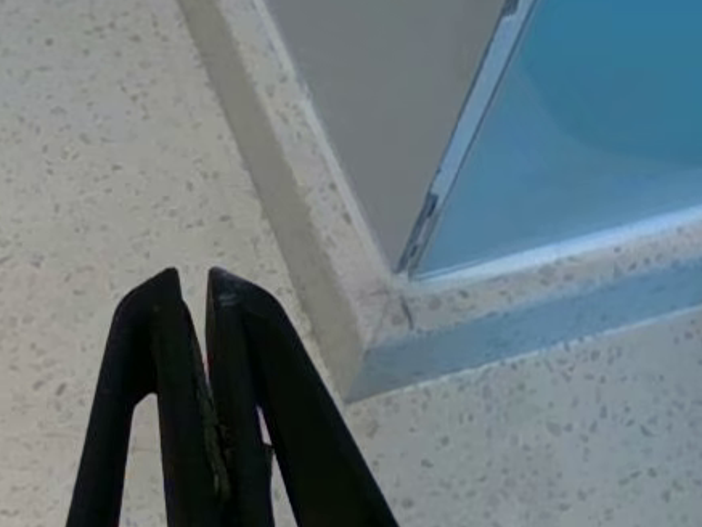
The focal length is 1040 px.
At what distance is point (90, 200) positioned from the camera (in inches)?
16.04

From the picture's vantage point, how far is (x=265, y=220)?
40.3 cm

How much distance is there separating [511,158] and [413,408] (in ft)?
0.399

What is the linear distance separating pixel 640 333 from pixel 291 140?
0.478 feet

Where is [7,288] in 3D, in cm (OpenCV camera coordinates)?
(-12.9, 0.9, 37.5)

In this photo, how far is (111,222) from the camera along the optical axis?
1.322 feet

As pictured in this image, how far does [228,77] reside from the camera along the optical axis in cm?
41.3

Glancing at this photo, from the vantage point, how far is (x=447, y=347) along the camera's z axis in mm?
366

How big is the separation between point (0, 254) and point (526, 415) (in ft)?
0.660

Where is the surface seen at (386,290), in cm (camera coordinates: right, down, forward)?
(0.9, 0.9, 34.6)

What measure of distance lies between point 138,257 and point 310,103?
0.088m

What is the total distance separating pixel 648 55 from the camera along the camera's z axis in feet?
0.858

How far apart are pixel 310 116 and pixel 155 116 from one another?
95mm

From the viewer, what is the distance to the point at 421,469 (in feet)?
1.182

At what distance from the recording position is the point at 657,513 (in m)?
0.367

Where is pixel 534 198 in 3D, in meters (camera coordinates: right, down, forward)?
(0.049, -0.017, 0.312)

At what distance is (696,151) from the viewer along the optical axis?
1.048 ft

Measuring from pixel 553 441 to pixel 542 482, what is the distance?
0.017m
